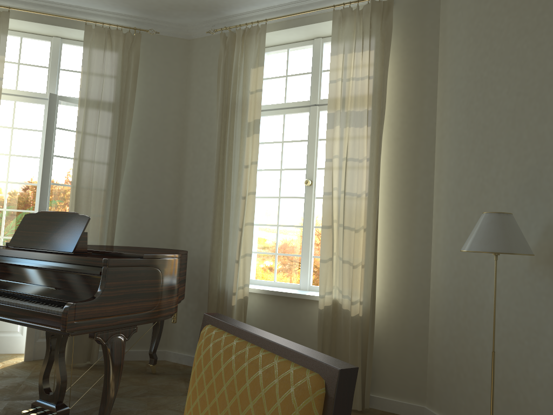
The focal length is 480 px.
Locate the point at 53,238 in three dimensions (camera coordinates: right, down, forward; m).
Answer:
(-1.52, 0.21, 3.27)

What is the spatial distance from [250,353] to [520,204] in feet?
8.01

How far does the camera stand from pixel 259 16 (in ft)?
15.8

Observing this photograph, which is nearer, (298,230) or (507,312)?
(507,312)

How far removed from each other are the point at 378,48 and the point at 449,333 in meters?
2.36

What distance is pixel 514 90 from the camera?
3085mm

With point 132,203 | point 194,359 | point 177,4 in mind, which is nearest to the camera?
point 194,359

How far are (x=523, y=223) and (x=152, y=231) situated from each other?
11.7ft

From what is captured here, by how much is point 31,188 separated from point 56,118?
81cm

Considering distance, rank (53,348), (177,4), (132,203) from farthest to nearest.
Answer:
(132,203)
(177,4)
(53,348)

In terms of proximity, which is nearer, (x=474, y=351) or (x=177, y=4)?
(x=474, y=351)

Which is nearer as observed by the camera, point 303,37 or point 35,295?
point 35,295

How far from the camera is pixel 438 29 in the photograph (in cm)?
397

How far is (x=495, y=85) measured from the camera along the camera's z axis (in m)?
3.27

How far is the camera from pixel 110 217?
4.81 m

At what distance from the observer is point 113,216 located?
189 inches

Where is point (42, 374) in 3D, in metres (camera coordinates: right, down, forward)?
(-1.68, 1.20, 3.43)

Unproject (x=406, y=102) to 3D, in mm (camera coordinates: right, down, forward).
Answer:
(1098, -888, 4050)

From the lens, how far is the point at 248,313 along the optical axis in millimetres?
4623

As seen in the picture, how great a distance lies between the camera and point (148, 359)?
16.4 ft

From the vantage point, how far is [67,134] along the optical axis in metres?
5.02

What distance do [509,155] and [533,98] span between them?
0.37 meters

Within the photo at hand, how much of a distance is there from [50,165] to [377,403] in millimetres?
3850
